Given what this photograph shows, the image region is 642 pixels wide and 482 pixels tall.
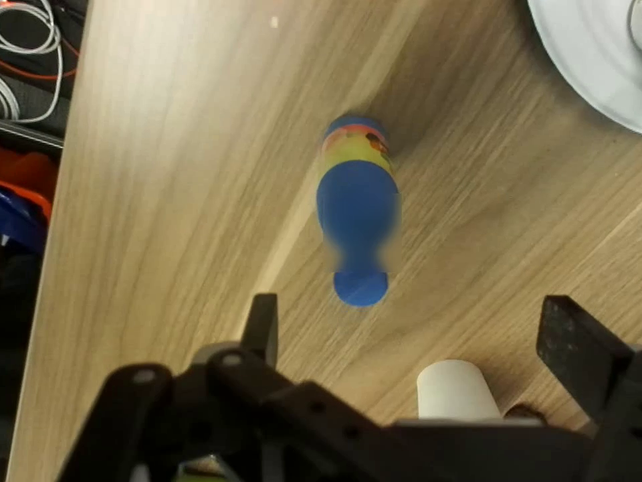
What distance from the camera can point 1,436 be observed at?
2.330ft

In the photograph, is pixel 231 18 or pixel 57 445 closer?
pixel 231 18

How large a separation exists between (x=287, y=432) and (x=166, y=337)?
262 mm

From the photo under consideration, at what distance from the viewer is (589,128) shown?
23.6cm

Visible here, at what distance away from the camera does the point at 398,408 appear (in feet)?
1.194

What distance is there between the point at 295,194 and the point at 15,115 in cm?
144.5

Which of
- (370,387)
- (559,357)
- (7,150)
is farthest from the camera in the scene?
(7,150)

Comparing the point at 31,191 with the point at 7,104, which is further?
the point at 7,104

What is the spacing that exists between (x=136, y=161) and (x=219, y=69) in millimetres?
68

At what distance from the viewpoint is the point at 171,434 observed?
0.108m

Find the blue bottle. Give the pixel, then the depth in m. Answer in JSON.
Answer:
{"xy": [358, 201], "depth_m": 0.178}

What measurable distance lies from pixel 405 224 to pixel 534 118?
3.24 inches

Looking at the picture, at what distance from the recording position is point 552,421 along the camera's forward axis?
1.210 ft

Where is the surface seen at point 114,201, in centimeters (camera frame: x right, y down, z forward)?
(-11.3, -2.1, 26.8)

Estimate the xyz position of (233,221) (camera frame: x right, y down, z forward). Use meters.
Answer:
(-0.049, -0.011, 0.273)

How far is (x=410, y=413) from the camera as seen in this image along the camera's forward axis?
0.367m

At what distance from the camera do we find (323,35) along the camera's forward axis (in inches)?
8.45

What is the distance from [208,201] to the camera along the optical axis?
266 millimetres
